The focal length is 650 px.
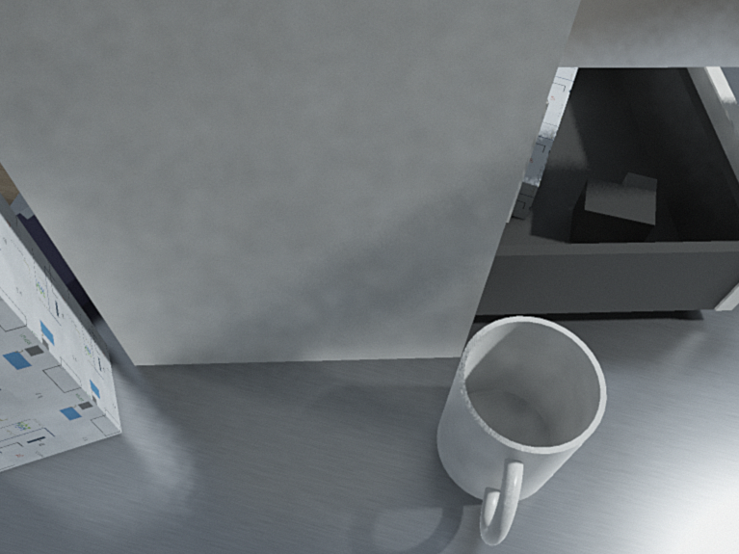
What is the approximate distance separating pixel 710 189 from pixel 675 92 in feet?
0.30

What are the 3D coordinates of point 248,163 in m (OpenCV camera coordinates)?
(-0.054, -0.050, 0.285)

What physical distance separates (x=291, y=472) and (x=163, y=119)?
24.6 cm

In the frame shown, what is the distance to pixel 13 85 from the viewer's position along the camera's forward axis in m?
0.24

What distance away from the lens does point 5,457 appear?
39.7 cm

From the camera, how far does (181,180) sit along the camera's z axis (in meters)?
0.29

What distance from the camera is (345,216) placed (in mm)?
320

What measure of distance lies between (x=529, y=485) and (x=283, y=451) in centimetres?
15.7

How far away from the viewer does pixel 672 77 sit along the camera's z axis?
0.51 m

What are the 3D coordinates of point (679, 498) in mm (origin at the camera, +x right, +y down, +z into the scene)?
(199, 142, 413)

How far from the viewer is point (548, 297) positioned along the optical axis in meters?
0.45

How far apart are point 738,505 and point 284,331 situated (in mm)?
312

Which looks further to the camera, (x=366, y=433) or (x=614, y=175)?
(x=614, y=175)

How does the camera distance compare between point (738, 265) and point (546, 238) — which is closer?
point (738, 265)

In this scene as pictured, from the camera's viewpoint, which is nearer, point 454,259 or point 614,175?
point 454,259

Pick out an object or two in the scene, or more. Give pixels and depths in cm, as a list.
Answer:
- mug (524, 406): 44.0 cm
- block (612, 214): 46.4 cm

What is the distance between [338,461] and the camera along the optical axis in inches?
16.53

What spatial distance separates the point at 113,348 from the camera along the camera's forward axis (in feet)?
1.51
